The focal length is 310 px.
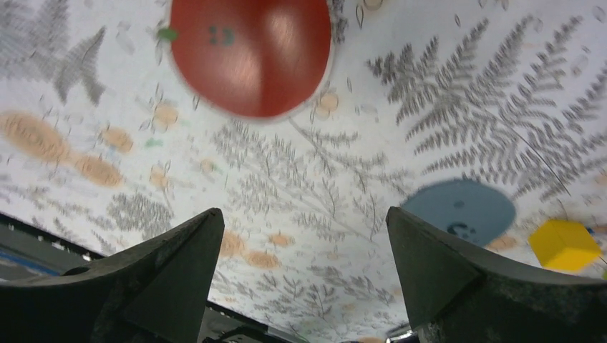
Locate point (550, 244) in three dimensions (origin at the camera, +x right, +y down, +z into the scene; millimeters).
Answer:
(169, 48, 212)

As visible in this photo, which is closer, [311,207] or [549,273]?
[549,273]

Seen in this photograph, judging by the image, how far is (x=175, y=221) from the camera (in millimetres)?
249

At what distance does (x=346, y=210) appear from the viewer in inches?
8.90

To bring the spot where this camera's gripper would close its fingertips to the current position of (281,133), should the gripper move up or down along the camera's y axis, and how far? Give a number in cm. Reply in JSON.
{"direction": "up", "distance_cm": 4.3}

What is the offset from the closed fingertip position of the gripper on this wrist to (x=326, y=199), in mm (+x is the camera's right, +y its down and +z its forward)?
(15, -1, 69)

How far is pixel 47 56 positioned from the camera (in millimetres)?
160

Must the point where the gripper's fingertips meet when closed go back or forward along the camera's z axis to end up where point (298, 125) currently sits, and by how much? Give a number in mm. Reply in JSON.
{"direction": "forward", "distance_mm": 29}

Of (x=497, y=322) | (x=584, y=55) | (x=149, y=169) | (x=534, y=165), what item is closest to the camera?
(x=497, y=322)

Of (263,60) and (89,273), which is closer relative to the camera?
(89,273)

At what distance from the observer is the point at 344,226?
0.238 metres

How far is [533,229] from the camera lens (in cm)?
22.6

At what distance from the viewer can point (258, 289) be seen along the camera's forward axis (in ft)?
1.046

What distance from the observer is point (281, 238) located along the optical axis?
25.5 cm

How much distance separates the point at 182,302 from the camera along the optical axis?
10.0 cm

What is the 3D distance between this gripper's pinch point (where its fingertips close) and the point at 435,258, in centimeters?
6.9

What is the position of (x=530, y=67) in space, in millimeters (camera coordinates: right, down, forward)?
(107, -51, 146)

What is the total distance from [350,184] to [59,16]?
0.179m

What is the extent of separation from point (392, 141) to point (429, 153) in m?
0.024

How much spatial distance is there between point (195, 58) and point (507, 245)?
0.256 meters

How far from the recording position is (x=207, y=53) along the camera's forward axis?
15.3 centimetres

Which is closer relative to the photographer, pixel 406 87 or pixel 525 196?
pixel 406 87

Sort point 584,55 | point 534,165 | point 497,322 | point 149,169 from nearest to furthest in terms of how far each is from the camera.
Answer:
point 497,322 → point 584,55 → point 534,165 → point 149,169

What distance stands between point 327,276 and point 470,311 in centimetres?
22.7

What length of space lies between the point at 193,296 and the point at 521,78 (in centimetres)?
17.6

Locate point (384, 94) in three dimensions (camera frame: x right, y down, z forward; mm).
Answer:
(41, -42, 162)

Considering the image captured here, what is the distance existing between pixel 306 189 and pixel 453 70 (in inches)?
4.47
